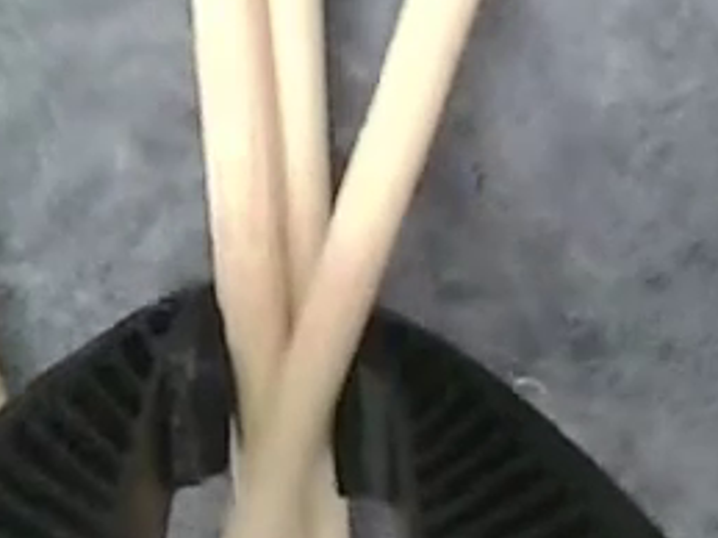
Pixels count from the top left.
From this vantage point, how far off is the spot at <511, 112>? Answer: ~0.114 m
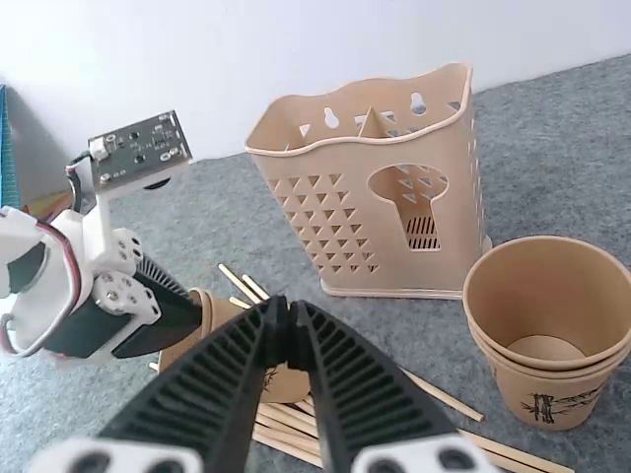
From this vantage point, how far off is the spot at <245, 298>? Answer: ~0.427 m
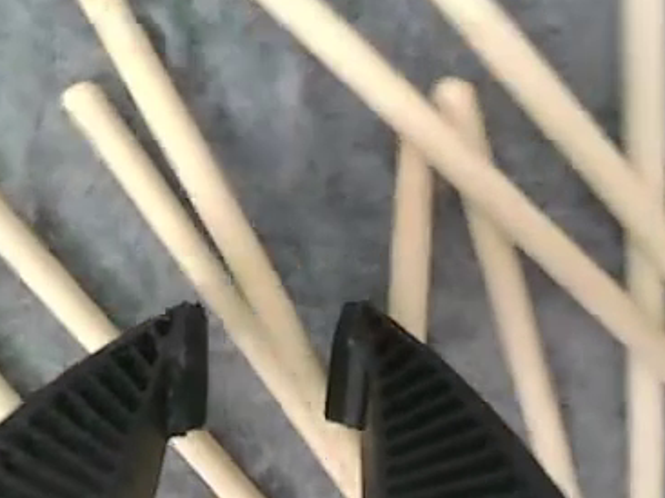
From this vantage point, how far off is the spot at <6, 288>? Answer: ~0.127 m
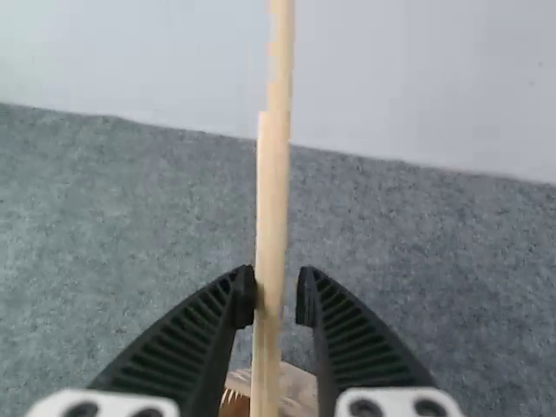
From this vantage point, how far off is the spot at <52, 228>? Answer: ~0.372 m
